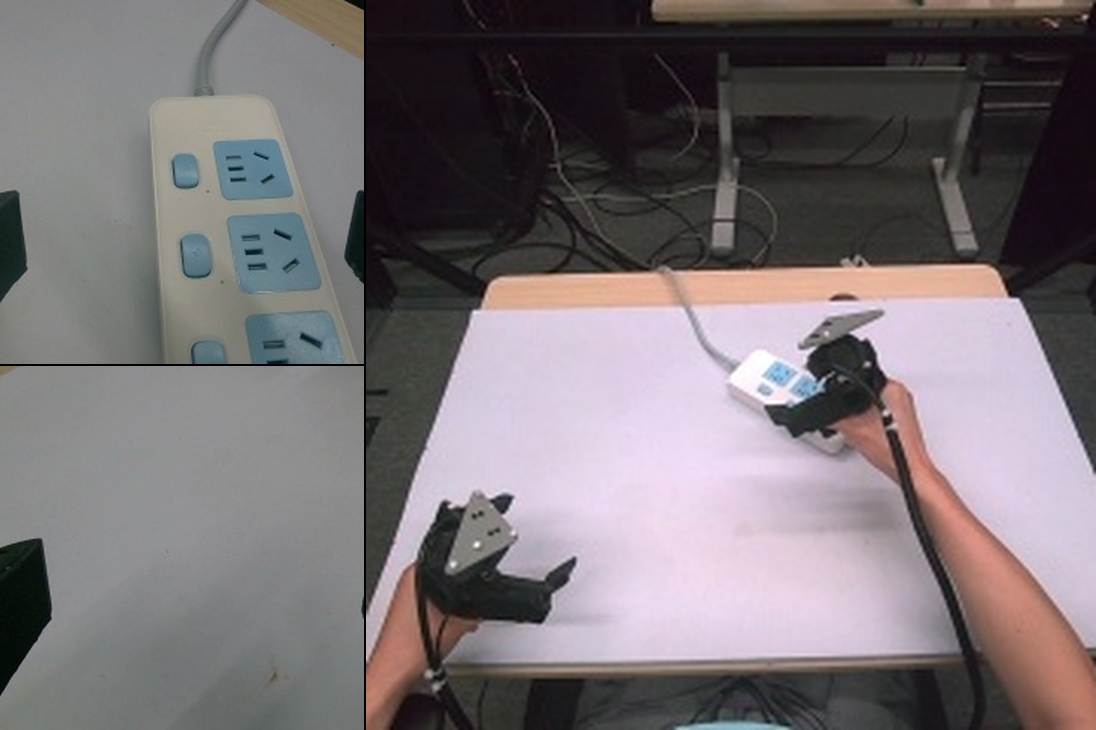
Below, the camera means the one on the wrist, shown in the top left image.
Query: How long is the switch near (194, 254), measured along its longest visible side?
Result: 18 mm
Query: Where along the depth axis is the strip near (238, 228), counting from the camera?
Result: 144 mm
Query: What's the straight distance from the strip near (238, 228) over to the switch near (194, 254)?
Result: 23 mm
